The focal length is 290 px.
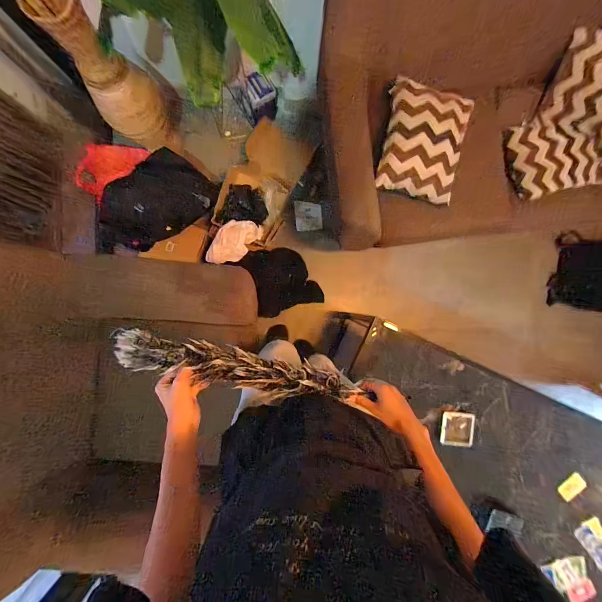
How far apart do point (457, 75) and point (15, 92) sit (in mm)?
1808

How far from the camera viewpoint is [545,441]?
1023 millimetres

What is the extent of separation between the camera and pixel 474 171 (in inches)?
49.86

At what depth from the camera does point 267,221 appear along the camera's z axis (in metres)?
1.291

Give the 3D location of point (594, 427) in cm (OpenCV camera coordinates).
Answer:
(104.5, 45.0, 102.9)

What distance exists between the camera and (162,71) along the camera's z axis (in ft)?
3.838

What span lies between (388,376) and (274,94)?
1.303 meters

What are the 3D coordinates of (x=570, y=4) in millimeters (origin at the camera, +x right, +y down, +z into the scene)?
(824, -905, 883)

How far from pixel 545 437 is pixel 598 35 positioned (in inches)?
51.23

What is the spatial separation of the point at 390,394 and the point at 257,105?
4.346 ft

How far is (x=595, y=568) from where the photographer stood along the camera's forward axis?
3.332 ft

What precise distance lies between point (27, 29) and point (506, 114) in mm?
1850

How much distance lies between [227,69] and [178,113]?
0.289 m

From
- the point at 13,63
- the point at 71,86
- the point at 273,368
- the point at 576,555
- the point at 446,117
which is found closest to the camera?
the point at 273,368

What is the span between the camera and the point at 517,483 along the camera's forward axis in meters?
0.983

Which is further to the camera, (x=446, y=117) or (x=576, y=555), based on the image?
(x=576, y=555)

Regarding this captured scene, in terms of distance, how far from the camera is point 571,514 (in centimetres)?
103.4

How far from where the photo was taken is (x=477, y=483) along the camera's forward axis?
0.987m

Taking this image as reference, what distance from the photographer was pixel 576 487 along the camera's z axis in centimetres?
102.5

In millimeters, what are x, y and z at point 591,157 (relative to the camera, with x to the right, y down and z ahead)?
(1064, -524, 1058)

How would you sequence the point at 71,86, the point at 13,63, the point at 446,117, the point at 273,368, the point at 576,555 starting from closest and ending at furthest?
the point at 273,368
the point at 446,117
the point at 576,555
the point at 13,63
the point at 71,86

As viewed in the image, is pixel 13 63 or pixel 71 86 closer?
pixel 13 63

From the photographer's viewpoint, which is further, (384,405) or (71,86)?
(71,86)
